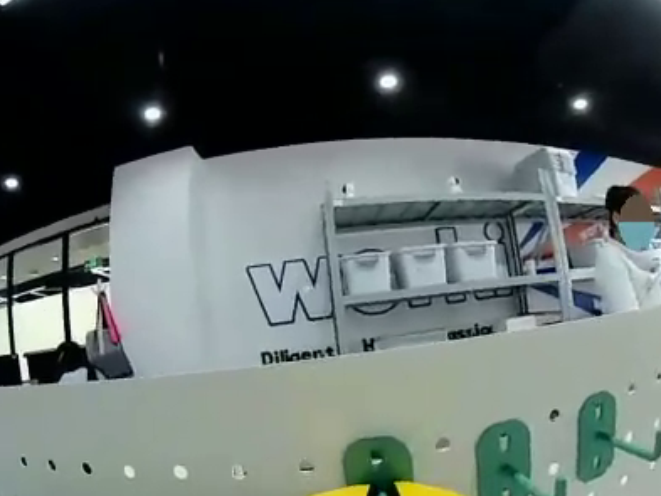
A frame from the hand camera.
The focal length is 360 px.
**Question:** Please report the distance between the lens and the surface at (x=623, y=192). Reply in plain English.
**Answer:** The depth is 1.12 metres.

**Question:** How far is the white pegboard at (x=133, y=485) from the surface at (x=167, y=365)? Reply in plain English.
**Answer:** I get 2.41 metres.

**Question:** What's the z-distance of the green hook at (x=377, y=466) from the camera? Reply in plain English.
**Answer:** Estimated at 0.11 metres.

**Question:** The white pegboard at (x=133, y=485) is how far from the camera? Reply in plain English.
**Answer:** Somewhere near 0.11 metres.

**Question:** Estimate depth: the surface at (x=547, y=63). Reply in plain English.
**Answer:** Its depth is about 2.17 metres.

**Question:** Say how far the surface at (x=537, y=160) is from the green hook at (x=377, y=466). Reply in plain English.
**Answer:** They're about 2.85 metres apart.

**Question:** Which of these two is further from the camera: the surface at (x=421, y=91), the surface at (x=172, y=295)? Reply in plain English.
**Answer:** It's the surface at (x=421, y=91).

